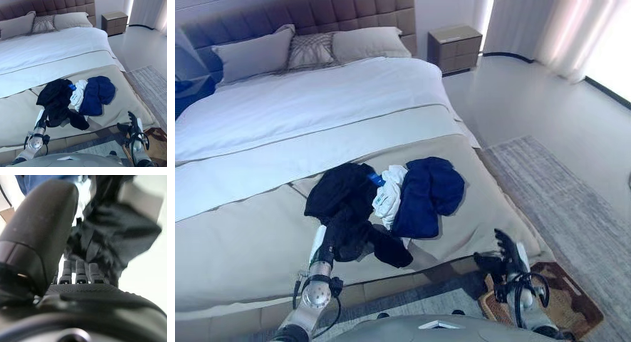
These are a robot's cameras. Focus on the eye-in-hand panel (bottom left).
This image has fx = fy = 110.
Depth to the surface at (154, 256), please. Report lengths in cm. Around 35.4 cm
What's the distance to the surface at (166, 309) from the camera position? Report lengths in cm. Around 40.6 cm
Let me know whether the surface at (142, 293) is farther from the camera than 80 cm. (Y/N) N
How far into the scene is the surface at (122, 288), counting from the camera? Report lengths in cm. Around 45.3 cm
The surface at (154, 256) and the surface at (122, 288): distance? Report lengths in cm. Around 16.5 cm
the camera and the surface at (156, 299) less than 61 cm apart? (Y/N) Y
